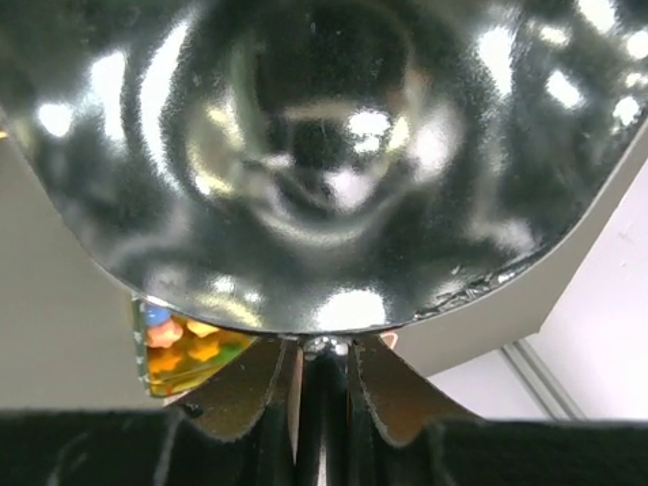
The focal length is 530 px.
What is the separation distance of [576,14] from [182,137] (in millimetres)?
41

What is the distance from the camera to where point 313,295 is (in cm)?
6.3

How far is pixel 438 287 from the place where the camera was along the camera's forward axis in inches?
2.40

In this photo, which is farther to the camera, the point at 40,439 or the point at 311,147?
the point at 311,147

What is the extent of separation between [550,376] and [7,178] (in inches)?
26.68

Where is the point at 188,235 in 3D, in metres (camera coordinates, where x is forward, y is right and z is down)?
(0.060, -0.015, -0.001)

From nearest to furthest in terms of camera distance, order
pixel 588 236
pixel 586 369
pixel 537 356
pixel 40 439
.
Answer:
pixel 40 439
pixel 588 236
pixel 586 369
pixel 537 356

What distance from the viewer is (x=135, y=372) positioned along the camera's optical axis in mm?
398

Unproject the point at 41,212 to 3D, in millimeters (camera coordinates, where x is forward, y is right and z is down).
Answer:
(269, -142, -15)

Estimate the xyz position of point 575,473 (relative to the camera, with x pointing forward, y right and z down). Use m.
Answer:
(0.031, 0.015, 0.014)

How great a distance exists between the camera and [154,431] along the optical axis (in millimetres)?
35

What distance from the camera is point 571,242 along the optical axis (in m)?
0.557

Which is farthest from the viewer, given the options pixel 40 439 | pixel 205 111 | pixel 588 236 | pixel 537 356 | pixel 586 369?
pixel 537 356

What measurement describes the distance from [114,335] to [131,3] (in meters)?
0.343

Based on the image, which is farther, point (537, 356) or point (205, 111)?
point (537, 356)

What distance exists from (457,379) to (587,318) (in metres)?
0.185

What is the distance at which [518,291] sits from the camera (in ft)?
1.931

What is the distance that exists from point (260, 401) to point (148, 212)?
0.035 meters

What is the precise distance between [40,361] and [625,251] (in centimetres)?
54.7

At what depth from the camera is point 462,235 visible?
5.9cm

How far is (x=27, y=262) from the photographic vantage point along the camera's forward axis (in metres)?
0.287

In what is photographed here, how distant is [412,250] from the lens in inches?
2.36

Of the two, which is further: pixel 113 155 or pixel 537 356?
pixel 537 356
